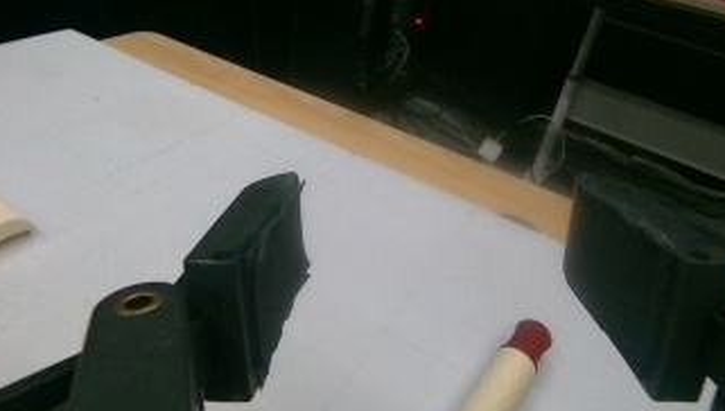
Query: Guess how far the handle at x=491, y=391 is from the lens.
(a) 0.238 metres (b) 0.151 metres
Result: (a) 0.238 metres
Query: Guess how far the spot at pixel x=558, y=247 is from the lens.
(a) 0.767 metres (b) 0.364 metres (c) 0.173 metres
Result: (b) 0.364 metres
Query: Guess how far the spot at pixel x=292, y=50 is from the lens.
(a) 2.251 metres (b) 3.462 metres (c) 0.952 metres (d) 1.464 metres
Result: (d) 1.464 metres
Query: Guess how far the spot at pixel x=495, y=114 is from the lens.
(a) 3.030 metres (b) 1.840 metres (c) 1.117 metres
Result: (b) 1.840 metres
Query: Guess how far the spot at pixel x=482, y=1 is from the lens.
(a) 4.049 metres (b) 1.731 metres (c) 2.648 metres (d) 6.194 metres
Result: (b) 1.731 metres
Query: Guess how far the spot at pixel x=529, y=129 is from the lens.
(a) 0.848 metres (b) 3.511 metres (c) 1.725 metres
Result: (c) 1.725 metres
